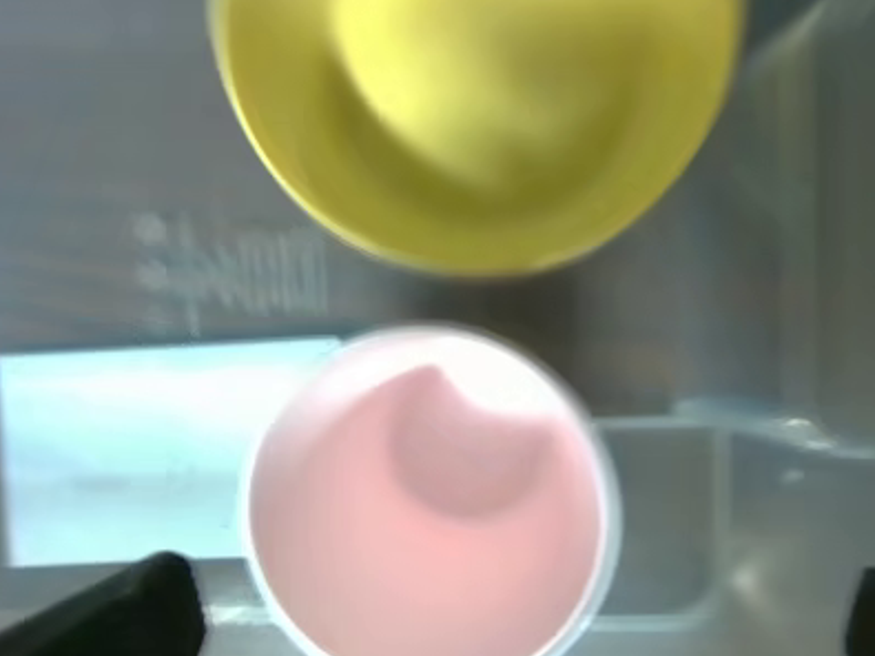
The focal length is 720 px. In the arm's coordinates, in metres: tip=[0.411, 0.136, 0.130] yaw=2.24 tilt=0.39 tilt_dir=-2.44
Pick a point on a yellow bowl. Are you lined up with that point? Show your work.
Yellow bowl: pixel (448, 227)
Going straight down, the gripper lands at: (521, 456)
Error right in the picture ≈ -0.021 m
Error up in the picture ≈ 0.067 m
Picture right, in the arm's axes = (cos(yaw), sin(yaw)) = (cos(2.24), sin(2.24)) = (-0.620, 0.784)
Picture up, in the arm's axes = (-sin(yaw), cos(yaw)) = (-0.784, -0.620)
Move = error right × picture right + error up × picture up = -0.021 × (-0.620, 0.784) + 0.067 × (-0.784, -0.620) = (-0.040, -0.058) m
Goal = tip + move = (0.411, 0.136) + (-0.040, -0.058) = (0.371, 0.078) m
Length of the move = √((-0.040)² + (-0.058)²) = 0.070 m
Lined up (within 0.02 m)? 0.070 ≥ 0.02, so no
